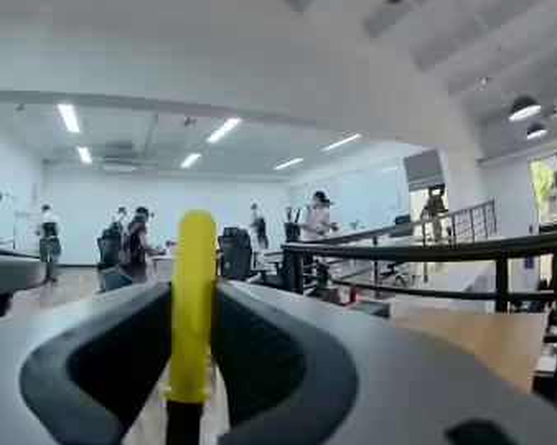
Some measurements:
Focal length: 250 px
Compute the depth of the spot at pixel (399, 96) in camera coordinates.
About 11.7 ft from the camera.
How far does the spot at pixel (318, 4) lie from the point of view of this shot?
About 8.0 ft.
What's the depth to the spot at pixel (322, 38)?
It's roughly 8.6 ft from the lens.
